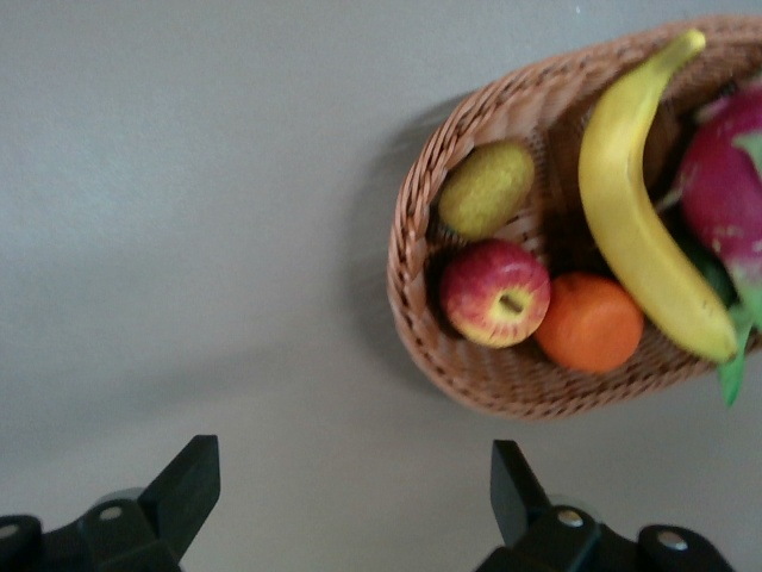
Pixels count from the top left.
If this image were rotated 180 degrees, on which side of the apple at (x=495, y=285) would the banana at (x=638, y=249) be, left or right?

left

Bucketing x into two bins where bin 0 is the left half, which does the banana at (x=638, y=249) fall in, column 1 or column 0?

column 1

